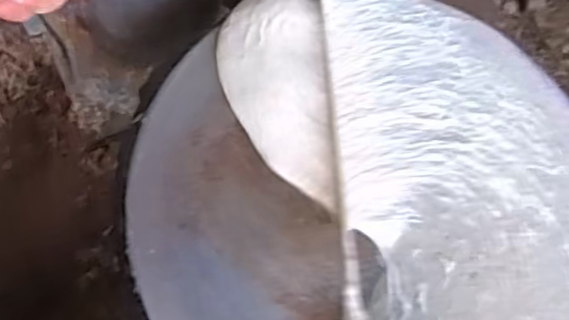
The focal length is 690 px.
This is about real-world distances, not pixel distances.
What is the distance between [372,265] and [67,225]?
90.2 cm

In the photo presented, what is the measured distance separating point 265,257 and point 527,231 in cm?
20.0

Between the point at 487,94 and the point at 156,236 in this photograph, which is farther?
the point at 487,94

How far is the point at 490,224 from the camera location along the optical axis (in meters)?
0.555

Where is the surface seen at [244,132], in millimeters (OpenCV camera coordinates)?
(-32, -21, 531)

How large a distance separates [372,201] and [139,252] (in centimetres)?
17.7

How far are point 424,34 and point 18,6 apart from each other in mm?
347

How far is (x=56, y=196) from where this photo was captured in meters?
1.301

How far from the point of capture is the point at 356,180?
53.4cm

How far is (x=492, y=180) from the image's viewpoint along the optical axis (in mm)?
565

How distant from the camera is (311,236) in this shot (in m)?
0.522

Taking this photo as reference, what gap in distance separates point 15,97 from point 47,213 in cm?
24.6

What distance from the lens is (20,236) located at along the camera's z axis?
127.1cm

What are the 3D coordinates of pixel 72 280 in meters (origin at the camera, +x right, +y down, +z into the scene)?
(-0.402, 0.230, 1.271)

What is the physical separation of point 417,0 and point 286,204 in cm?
21.6

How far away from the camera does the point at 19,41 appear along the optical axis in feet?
4.288

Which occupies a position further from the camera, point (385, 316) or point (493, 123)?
point (493, 123)

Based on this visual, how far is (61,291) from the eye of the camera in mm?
1265

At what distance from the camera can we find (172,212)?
0.511 metres

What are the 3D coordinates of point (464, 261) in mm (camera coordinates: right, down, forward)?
(128, 74, 544)
